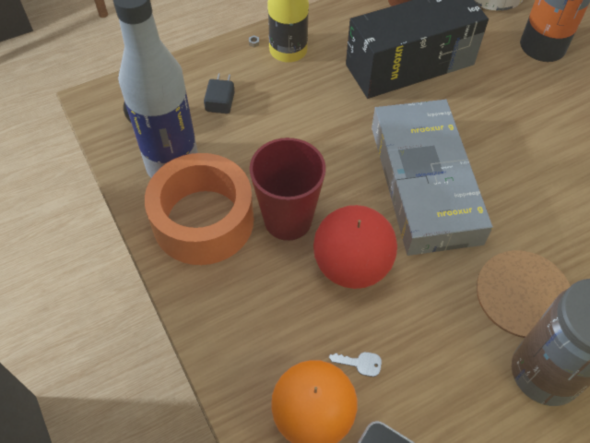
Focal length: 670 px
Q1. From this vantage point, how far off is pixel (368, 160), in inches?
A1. 29.9

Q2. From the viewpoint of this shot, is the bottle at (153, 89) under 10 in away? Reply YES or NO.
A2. NO.

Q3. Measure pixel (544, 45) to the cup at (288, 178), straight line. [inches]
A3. 15.0

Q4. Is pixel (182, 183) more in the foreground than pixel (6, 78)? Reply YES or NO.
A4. YES.

